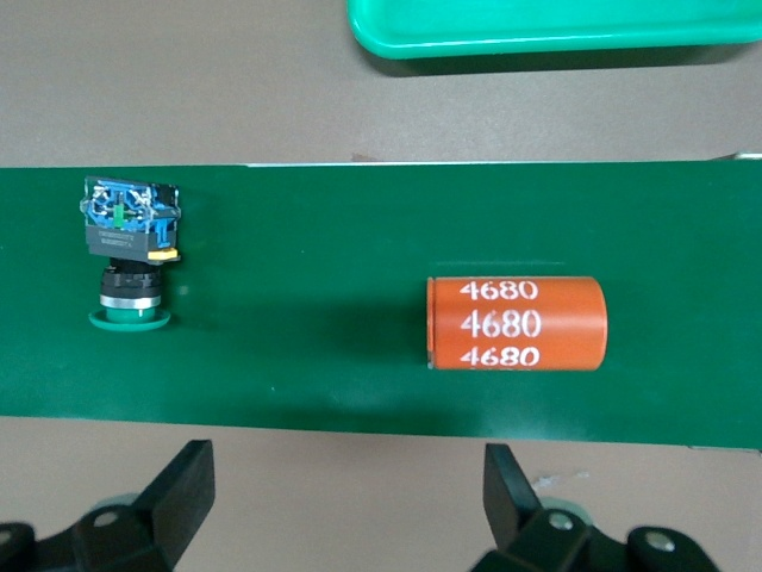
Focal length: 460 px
(1) If the frame stays fixed, which way must the picture move to put the cylinder at pixel (525, 322) in the centre, left or right?
Solution: left
(2) To grab the cylinder at pixel (525, 322), should the gripper head left or right in the camera's view?
Solution: right
